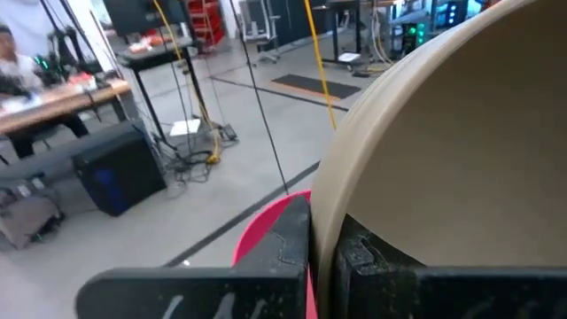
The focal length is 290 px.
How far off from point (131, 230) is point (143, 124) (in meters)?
0.796

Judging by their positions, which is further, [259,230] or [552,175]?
[259,230]

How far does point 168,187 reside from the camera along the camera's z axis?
2.361m

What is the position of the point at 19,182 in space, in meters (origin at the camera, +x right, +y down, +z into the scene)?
(-1.996, 0.154, 2.122)

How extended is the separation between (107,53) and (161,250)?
1.819m

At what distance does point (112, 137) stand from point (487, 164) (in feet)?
7.679

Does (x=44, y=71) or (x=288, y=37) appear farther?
(x=288, y=37)

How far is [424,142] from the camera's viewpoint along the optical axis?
12.4 cm

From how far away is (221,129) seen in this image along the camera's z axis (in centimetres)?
304.0

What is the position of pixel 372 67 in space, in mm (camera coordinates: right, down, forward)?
(1280, -1397, 4222)

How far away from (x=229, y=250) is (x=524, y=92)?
1746 mm

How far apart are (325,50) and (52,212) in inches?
176.47

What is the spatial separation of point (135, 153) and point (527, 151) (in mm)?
2294

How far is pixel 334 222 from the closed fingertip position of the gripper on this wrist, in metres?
0.037

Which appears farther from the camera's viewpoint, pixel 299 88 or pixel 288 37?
pixel 288 37

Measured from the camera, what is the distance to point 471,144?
0.131m

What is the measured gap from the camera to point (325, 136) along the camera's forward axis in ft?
9.001

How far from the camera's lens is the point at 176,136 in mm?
2850

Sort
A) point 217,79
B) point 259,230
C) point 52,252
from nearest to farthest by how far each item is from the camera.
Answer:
1. point 259,230
2. point 52,252
3. point 217,79

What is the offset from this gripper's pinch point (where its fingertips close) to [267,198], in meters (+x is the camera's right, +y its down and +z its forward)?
(-0.139, 0.244, 1.964)

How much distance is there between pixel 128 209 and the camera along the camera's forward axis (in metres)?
2.168

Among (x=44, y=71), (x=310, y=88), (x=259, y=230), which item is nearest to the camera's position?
(x=259, y=230)

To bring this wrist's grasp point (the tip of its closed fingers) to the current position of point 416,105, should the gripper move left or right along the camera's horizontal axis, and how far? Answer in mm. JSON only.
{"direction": "right", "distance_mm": 42}

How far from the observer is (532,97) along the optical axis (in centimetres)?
12.0

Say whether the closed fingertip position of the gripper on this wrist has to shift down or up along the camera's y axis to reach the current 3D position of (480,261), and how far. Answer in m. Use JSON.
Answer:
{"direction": "down", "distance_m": 0.030}

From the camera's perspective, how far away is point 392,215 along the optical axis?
0.128m

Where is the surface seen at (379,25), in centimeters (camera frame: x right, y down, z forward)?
(139.6, -204.0, 424.0)
